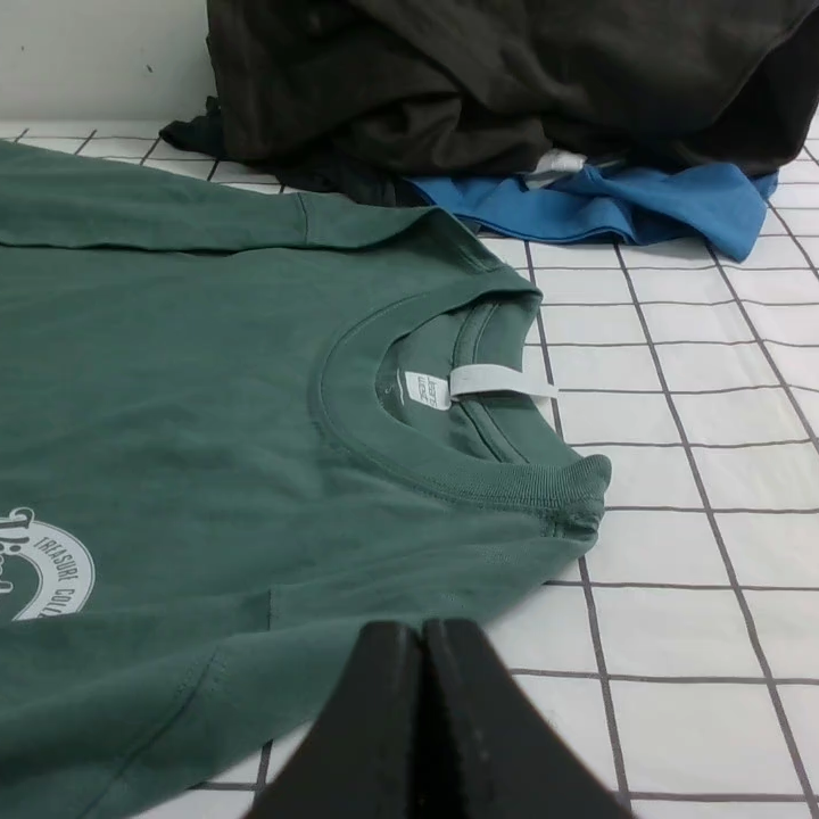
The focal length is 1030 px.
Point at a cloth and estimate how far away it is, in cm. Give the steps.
Pixel: (642, 206)
Edges: (413, 183), (765, 215)
Apparent size = √((765 - 413)² + (215 - 183)²) = 353 px
Real size ≈ 19.4 cm
Depth = focal length × real size / apparent size = 1030 × 19.4 / 353 = 56.6 cm
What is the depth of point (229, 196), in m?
0.588
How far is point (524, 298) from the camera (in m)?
0.505
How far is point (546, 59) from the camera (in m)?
0.582
